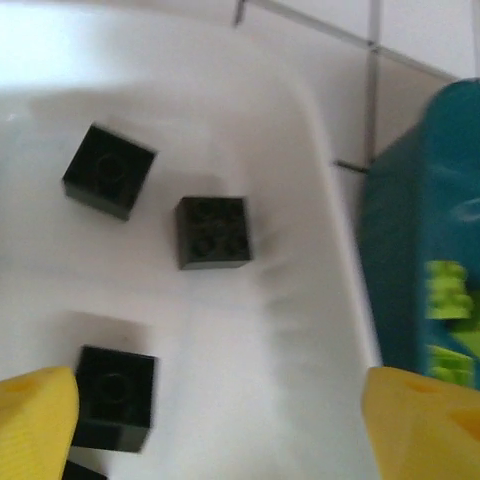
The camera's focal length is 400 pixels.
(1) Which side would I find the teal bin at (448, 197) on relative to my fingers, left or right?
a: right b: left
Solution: a: right
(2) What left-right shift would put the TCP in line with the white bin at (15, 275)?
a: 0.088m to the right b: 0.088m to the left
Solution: b: 0.088m to the left
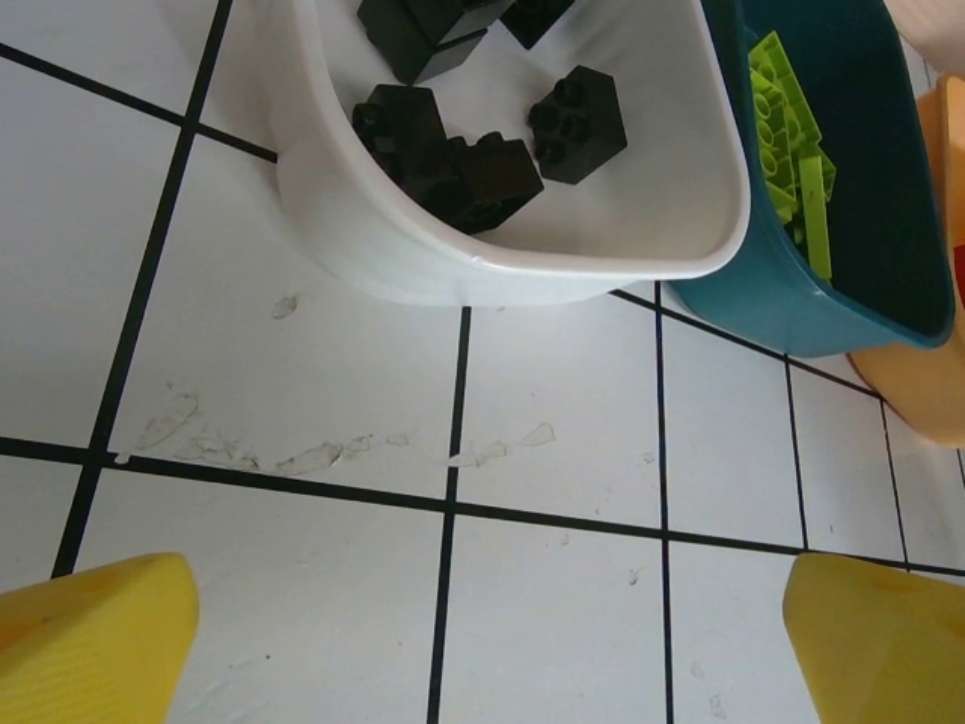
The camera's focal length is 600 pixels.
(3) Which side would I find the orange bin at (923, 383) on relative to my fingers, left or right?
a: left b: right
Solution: b: right
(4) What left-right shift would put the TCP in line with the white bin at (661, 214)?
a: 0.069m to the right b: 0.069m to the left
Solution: a: 0.069m to the right
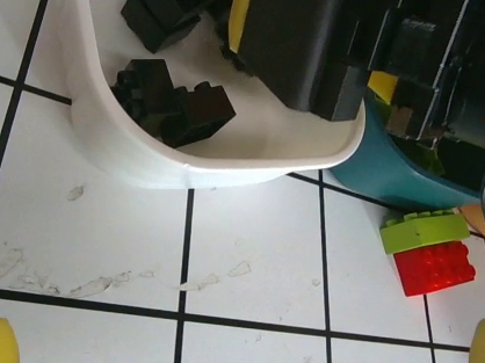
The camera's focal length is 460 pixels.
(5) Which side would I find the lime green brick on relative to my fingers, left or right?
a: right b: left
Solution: a: right
